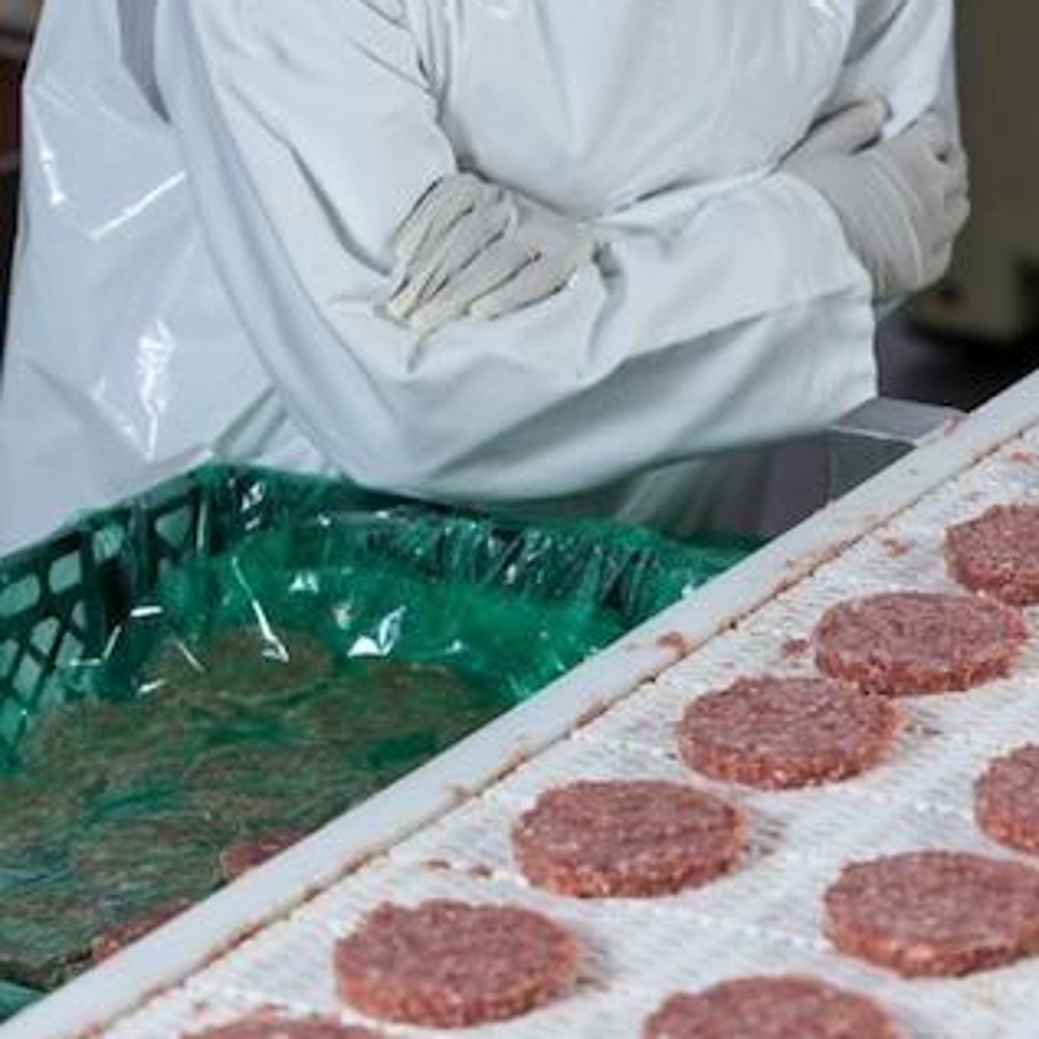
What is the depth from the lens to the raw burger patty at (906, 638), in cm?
273.0
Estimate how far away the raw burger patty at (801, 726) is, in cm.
263.8
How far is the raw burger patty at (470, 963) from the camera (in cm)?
241.7
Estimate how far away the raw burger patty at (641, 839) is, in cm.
252.7
